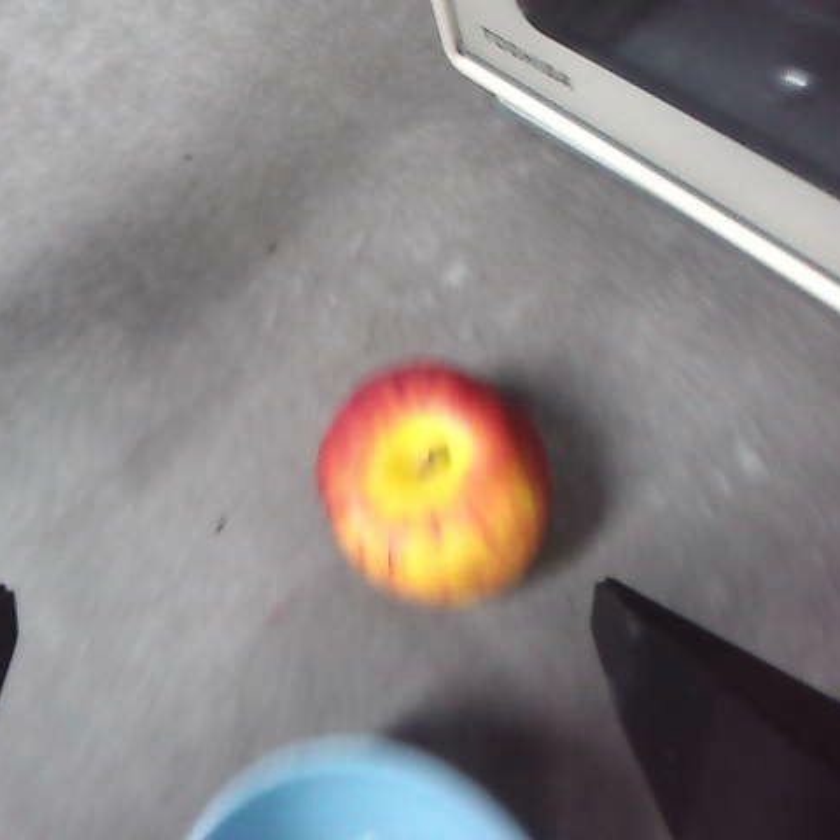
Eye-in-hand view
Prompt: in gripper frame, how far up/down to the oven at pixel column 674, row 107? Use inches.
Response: Up by 2.9in.

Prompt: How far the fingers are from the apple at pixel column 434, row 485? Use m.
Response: 0.113m.

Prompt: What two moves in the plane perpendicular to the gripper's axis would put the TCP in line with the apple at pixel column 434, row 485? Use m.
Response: Right by 0.037m, then down by 0.029m.

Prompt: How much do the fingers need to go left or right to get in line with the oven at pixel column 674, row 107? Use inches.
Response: Right by 4.3in.

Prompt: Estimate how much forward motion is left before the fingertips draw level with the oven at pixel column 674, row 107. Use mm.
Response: 148mm.

